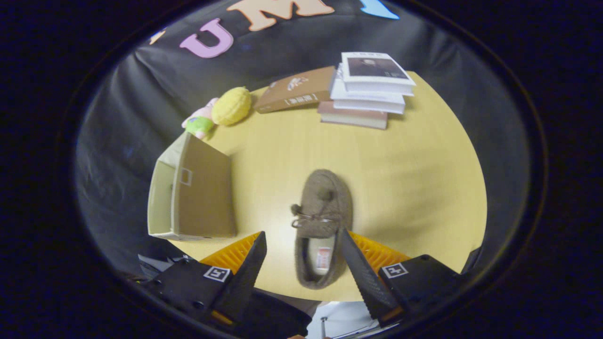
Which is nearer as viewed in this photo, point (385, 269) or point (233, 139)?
point (385, 269)

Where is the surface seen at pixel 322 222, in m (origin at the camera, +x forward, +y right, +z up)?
(0.204, 0.024, -0.075)

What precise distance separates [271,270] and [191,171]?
30.5 centimetres

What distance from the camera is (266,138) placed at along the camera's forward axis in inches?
16.76

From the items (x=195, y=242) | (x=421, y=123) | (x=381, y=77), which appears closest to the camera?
(x=381, y=77)

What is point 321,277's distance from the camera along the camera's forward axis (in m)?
0.201

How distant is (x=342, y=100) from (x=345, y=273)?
16.42 inches

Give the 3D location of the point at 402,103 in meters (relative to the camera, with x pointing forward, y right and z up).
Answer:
(0.247, 0.207, 0.177)

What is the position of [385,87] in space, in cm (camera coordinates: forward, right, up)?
(26.0, 18.0, 22.7)

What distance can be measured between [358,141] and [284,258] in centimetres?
33.3

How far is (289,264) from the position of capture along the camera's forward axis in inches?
10.42

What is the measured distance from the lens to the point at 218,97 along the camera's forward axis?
0.765m

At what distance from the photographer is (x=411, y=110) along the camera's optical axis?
317mm

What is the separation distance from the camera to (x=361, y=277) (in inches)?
3.12

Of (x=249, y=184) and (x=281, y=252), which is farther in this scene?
(x=249, y=184)

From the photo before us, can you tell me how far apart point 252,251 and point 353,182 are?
24.5 centimetres

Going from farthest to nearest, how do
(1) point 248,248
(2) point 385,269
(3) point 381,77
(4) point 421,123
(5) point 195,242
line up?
(5) point 195,242
(4) point 421,123
(3) point 381,77
(1) point 248,248
(2) point 385,269

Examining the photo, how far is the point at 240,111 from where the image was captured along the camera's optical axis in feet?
1.554

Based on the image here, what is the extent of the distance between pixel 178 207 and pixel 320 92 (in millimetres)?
433

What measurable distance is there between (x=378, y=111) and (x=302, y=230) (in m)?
0.319

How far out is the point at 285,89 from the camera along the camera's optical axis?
42.1cm

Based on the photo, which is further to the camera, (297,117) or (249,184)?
(297,117)

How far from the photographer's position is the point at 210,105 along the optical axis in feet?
1.952
